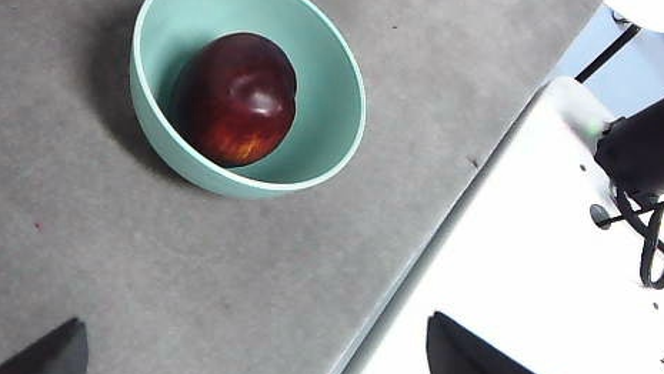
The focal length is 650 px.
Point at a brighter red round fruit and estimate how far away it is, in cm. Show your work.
Pixel: (234, 94)
Edge pixels: (196, 57), (281, 141)
Size in pixels = √((281 - 196)² + (141 - 57)²) = 120 px
True size ≈ 5.7 cm
Depth = focal length × true size / size in pixels = 650 × 5.7 / 120 = 30.9 cm
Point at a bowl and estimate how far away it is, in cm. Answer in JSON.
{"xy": [209, 2], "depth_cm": 33.7}
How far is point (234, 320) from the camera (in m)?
0.312
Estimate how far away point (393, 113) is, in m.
0.415
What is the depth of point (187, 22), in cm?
33.7
